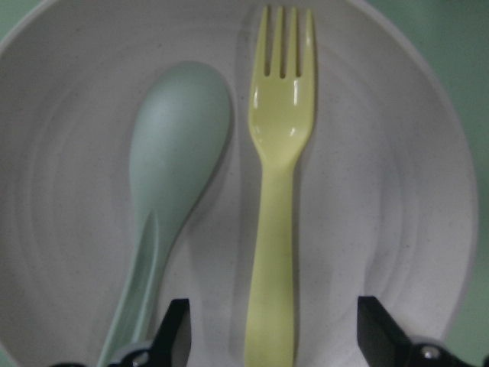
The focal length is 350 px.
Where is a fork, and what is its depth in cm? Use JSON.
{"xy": [283, 91], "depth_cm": 13.8}
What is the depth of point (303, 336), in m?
0.168
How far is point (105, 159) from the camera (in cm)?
15.3
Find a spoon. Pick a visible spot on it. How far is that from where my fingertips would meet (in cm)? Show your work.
Where the fingertips would meet: pixel (272, 312), depth ≈ 16.0 cm
Spoon: pixel (184, 116), depth ≈ 13.8 cm
Forward = object depth - fingertip depth = 13.8 - 16.0 = -2.2 cm
Right of the fingertips ≈ -3.6 cm
Down from the fingertips ≈ -8.4 cm
Distance = √(forward² + right² + down²) = √((-2.2)² + (-3.6)² + (-8.4)²) = 9.4 cm
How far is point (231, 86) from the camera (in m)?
0.144
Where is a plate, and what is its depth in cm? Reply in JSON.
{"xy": [386, 218], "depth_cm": 15.1}
